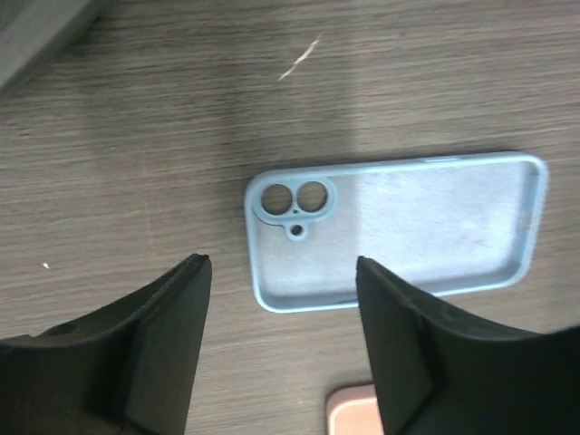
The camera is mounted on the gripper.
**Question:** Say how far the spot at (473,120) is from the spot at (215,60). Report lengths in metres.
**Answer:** 0.127

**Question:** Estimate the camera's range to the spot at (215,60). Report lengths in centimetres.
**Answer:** 15.4

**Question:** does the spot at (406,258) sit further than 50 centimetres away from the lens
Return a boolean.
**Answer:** False

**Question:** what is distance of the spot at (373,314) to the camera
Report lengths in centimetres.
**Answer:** 11.9

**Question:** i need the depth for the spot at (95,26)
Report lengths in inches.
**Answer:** 5.7

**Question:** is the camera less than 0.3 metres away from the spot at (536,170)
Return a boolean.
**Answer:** True

